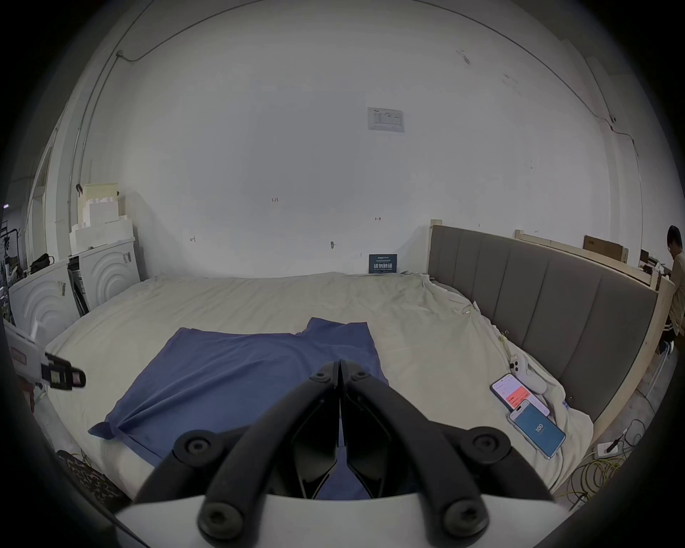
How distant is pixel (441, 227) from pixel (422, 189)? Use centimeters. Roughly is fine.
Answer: Straight line: 31 centimeters.
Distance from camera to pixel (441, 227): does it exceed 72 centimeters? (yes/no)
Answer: Yes
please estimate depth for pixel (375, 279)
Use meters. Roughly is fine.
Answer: It's 1.09 meters away.
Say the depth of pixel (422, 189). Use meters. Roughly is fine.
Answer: Looks like 1.12 meters.
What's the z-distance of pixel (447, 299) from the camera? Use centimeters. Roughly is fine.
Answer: Pixel (447, 299) sits about 75 centimeters away.
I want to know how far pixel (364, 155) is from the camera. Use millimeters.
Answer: Its depth is about 1057 millimeters.
